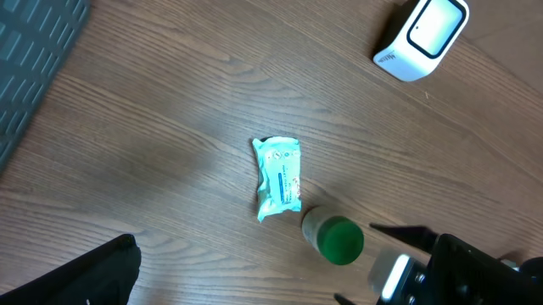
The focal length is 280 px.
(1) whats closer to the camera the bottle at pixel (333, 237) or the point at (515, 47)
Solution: bottle at pixel (333, 237)
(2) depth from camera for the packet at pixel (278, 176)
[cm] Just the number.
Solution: 42
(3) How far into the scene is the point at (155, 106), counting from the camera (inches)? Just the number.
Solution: 15
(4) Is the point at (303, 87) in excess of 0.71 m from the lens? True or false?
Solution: False.
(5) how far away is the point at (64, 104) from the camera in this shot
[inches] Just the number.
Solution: 14
